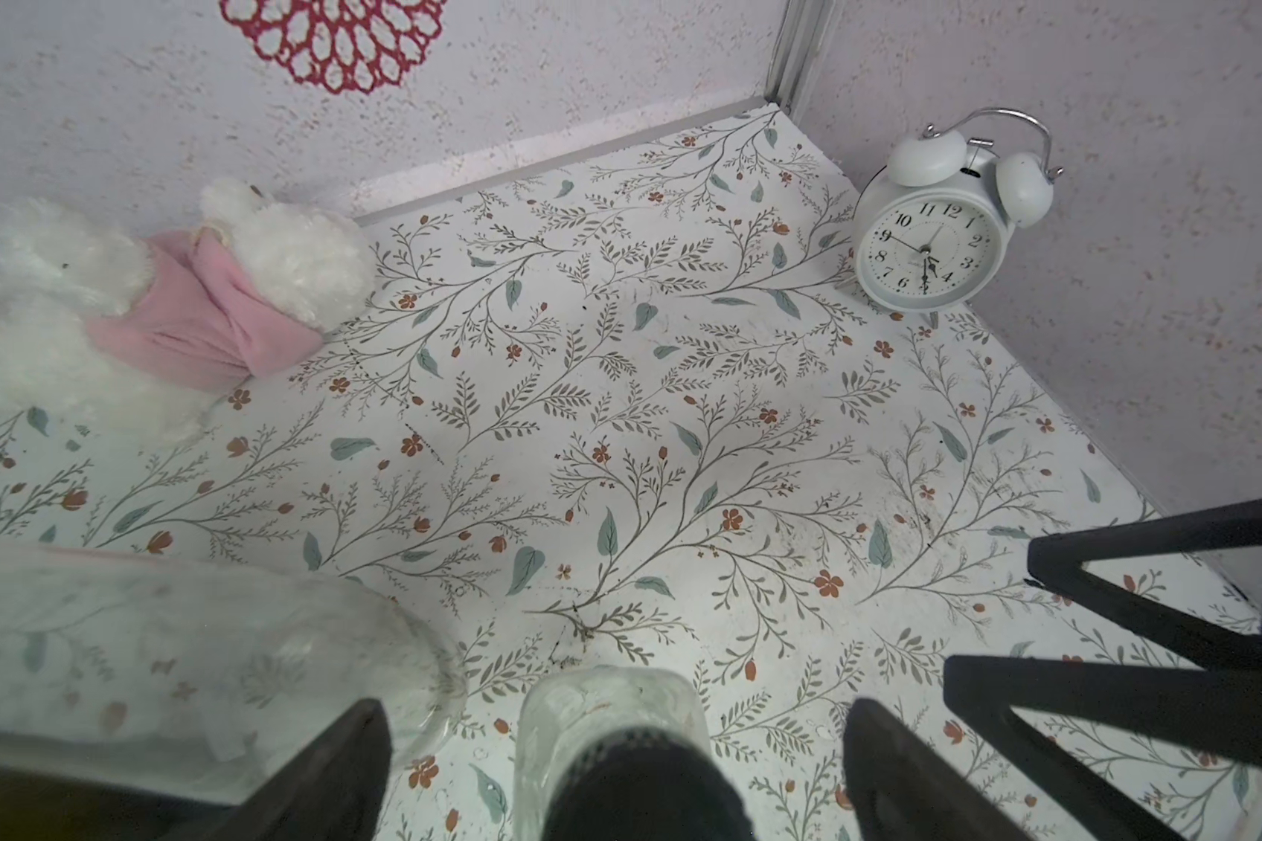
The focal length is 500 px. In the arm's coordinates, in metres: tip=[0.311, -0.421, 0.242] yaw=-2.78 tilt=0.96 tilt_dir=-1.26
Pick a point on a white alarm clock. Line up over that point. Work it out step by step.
White alarm clock: pixel (942, 209)
Going straight down, the gripper lands at: (600, 722)
Gap right in the picture: about 0.246 m
Gap up in the picture: about 0.312 m
Picture right, in the arm's axes = (cos(yaw), sin(yaw)) = (cos(-2.78), sin(-2.78)) = (-0.935, -0.354)
Picture up, in the arm's axes = (-sin(yaw), cos(yaw)) = (0.354, -0.935)
Move = gap right * picture right + gap up * picture up = 0.246 * (-0.935, -0.354) + 0.312 * (0.354, -0.935) = (-0.120, -0.379) m
Target = tip + move = (0.311, -0.421) + (-0.120, -0.379) = (0.191, -0.800) m
Length of the move = sqrt((-0.120)^2 + (-0.379)^2) = 0.398 m
Already lined up (within 0.02 m)? 0.398 >= 0.02, so no
